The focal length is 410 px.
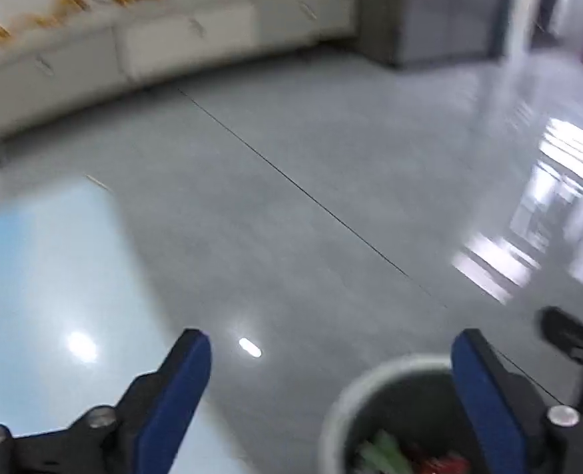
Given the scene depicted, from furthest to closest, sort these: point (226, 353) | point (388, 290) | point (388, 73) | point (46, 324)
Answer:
point (388, 73) → point (388, 290) → point (226, 353) → point (46, 324)

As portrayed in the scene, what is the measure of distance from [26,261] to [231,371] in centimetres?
50.1

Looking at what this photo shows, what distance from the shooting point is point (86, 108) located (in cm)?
157.1

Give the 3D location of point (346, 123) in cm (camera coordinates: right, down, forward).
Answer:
(19.4, -41.1, 143.6)

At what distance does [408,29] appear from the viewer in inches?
67.84

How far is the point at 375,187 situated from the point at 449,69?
1269 mm

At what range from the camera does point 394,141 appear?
4.405ft

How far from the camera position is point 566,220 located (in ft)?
3.420

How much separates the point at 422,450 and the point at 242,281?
1.707 ft

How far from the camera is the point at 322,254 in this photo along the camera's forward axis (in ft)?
3.102

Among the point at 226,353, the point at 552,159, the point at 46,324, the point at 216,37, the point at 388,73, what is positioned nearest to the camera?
the point at 46,324

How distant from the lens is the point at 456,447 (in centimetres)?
48.3

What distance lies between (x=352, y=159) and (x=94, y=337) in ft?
3.606

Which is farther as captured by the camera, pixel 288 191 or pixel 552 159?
pixel 552 159

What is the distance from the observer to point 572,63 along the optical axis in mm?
2490

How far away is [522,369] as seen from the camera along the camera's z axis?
0.695 m

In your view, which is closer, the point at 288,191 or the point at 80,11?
the point at 288,191

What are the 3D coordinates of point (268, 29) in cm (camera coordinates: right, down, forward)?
(-11.9, -93.3, 168.4)

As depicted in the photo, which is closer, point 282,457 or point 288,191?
point 282,457

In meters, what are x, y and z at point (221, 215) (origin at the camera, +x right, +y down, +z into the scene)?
(-0.182, -0.054, 1.051)

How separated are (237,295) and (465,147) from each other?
3.207 ft

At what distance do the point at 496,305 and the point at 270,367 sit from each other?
51.1 centimetres

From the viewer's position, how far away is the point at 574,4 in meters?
2.523
